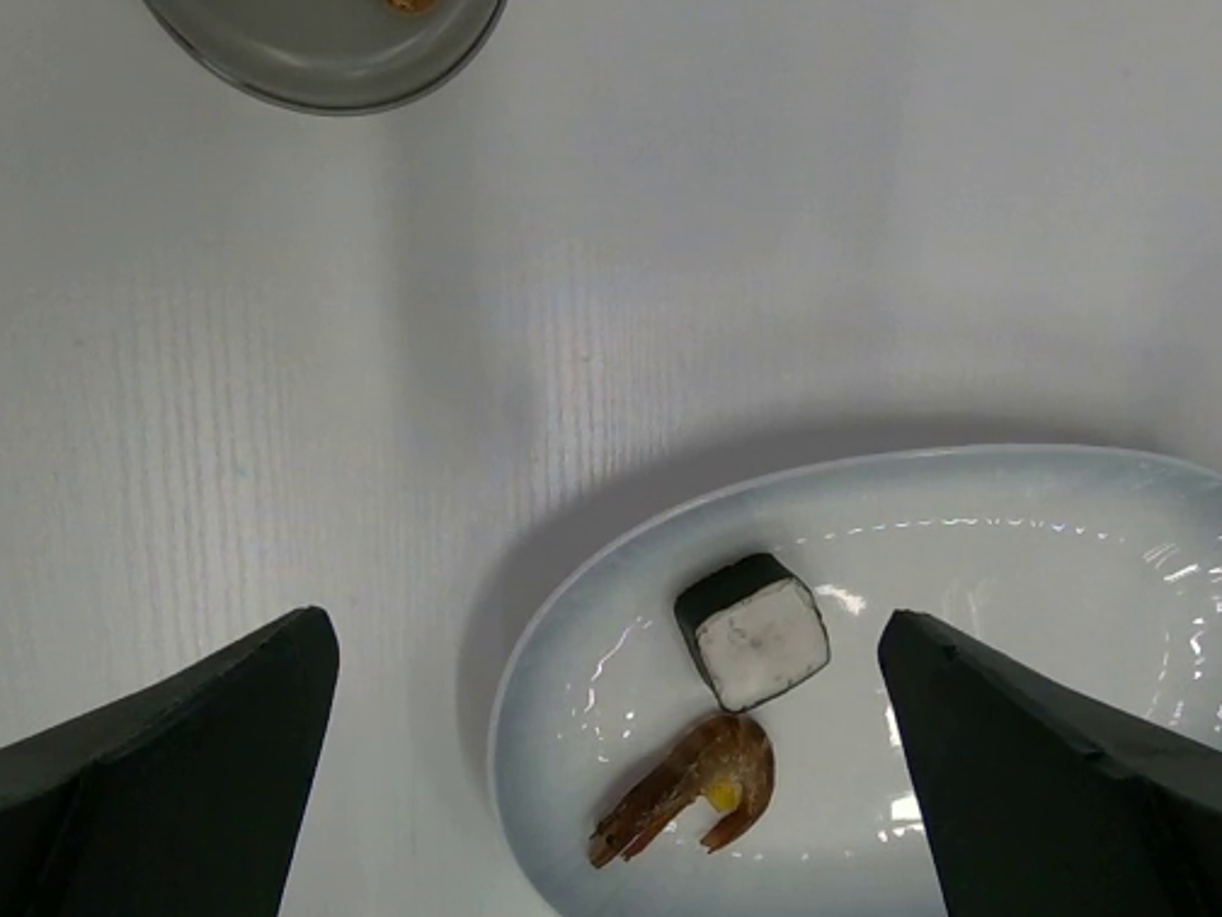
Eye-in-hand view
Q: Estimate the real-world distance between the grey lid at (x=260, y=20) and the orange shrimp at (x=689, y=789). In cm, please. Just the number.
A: 26.6
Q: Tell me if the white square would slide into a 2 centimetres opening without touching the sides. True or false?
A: false
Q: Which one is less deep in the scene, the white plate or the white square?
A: white square
